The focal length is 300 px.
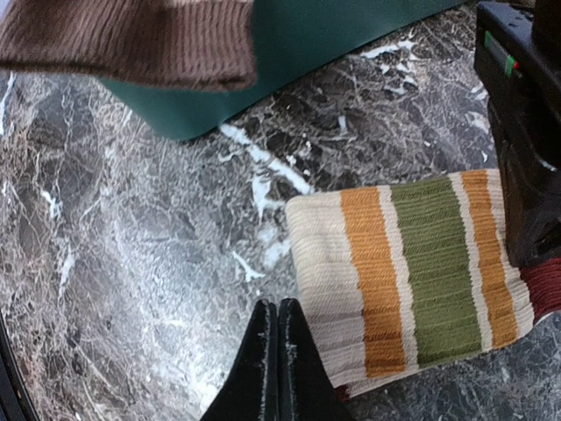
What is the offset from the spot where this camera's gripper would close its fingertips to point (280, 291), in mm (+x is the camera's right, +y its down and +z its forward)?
(3, 6, 49)

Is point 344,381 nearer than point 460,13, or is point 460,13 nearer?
point 344,381

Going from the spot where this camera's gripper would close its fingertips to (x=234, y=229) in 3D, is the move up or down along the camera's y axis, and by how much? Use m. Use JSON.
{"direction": "up", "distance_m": 0.021}

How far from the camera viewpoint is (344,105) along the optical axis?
150mm

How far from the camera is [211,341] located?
12.8 cm

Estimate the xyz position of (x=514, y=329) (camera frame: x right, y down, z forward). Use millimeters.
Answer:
(111, 54, 99)

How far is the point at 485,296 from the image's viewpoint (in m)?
0.107

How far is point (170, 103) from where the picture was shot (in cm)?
12.0

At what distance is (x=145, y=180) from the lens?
0.154m

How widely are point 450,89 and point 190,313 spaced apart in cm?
18.7

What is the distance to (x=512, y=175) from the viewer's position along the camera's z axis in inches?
2.78

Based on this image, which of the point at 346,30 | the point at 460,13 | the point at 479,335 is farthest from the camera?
the point at 460,13

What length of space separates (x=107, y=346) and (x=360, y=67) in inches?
8.29

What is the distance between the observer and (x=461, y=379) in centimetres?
10.7

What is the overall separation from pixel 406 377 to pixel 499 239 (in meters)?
0.076

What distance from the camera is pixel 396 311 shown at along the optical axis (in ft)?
0.366

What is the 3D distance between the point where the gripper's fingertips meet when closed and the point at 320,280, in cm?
4.2

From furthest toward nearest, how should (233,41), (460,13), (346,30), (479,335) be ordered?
(460,13) → (346,30) → (479,335) → (233,41)

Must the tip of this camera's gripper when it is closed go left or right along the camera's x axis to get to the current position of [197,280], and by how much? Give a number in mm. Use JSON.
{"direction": "left", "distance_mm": 36}

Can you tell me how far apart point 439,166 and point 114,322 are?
0.186 metres

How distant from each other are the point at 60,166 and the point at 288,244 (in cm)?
16.1

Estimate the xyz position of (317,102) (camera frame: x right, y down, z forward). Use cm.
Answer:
(2.5, -5.9, 15.3)

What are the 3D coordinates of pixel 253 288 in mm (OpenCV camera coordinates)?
(-8, 35, 132)

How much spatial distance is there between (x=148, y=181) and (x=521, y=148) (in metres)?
0.164

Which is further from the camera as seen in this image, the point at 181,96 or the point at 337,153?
the point at 337,153

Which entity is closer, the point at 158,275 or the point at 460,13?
the point at 158,275

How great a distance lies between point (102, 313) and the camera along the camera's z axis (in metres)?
0.138
